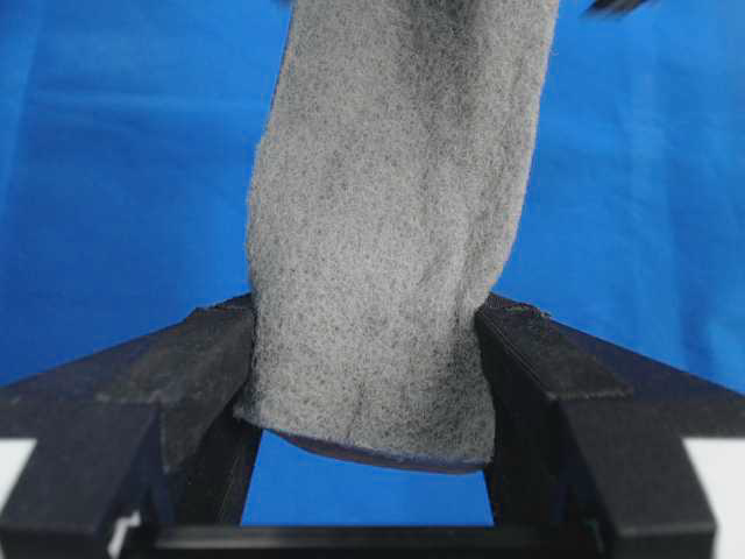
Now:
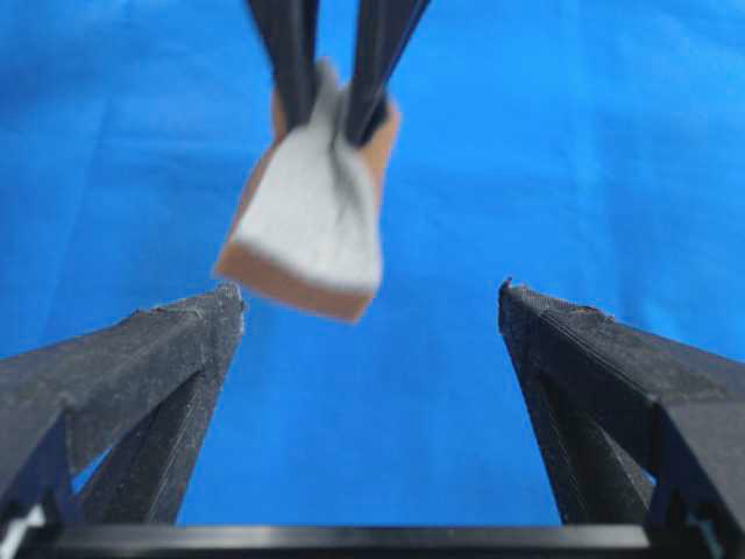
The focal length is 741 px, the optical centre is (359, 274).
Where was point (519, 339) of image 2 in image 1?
on the gripper
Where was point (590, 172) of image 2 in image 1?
[652, 143]
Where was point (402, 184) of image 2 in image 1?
hidden
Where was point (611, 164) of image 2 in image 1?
[679, 132]
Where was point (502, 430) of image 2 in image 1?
hidden
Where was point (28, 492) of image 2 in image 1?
on the gripper
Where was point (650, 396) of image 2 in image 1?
on the gripper
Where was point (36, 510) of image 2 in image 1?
on the gripper
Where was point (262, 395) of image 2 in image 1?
hidden
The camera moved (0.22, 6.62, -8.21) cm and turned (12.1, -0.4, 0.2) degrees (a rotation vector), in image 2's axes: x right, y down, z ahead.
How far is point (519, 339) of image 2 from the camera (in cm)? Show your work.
Match in image 1: it moves with the camera, so can't triangulate
Depth ≈ 15.0 cm
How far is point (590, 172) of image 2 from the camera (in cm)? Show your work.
Match in image 1: (652, 143)
Lens distortion: small
Corrected for the turn = (652, 143) rotated by (-12.1, 0.4, -0.2) degrees = (653, 300)
Parallax in y = 300 − 172 = 128 px
Pixels from centre = 300 − 274 = 26 px
Depth = (focal length × move down − pixels from centre × move ahead) ÷ parallax = (741 × 6.62 − 26 × (-8.21)) ÷ 128 = (4905.42 − (-213.46)) ÷ 128 = 5118.88 ÷ 128 = 40.0 cm
